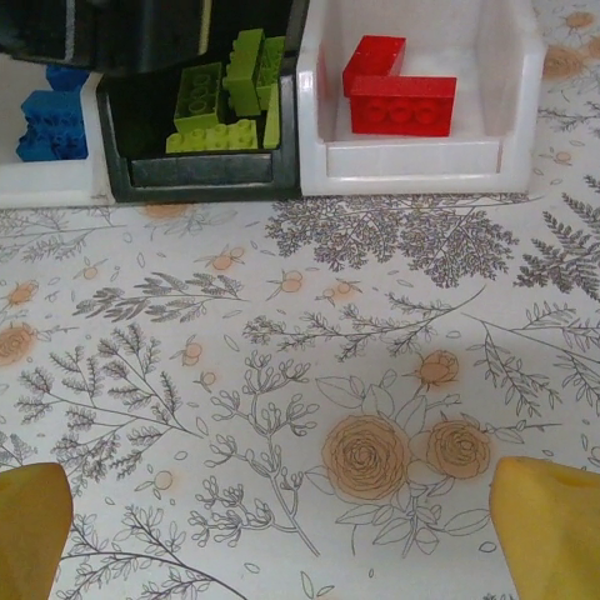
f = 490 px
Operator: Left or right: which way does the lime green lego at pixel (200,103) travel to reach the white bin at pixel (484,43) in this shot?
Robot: right
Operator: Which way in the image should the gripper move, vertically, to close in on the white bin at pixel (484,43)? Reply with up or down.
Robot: up
